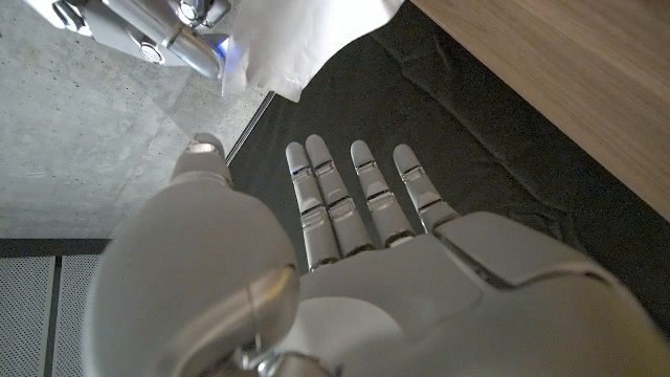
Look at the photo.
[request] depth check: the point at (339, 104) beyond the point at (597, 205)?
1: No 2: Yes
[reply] 2
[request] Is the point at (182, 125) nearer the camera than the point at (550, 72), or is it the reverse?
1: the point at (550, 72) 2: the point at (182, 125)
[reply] 1
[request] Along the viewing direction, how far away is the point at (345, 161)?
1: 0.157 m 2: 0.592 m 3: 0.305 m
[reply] 2
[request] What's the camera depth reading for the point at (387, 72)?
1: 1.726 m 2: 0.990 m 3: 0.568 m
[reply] 3
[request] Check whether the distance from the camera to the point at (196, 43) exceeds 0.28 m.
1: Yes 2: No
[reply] 2
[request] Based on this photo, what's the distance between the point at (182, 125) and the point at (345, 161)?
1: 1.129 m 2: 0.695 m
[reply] 2
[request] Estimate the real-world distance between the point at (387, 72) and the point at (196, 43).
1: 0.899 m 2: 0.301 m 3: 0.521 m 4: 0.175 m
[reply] 3
